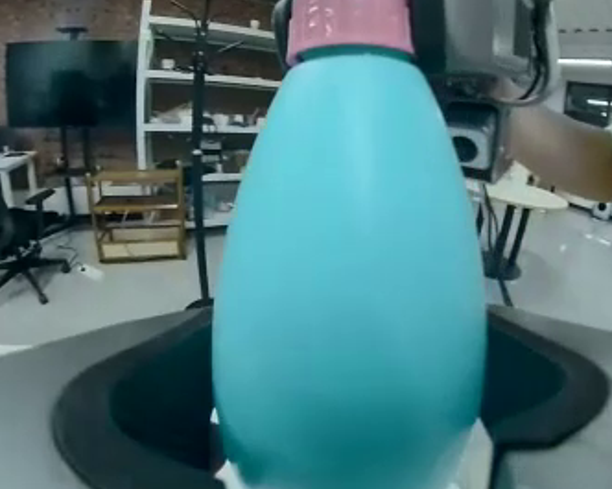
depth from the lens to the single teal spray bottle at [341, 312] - 46 millimetres
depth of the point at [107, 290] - 1756 millimetres
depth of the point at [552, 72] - 90 millimetres
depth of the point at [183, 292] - 1863 millimetres
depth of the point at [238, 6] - 2169 millimetres
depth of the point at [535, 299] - 1868 millimetres
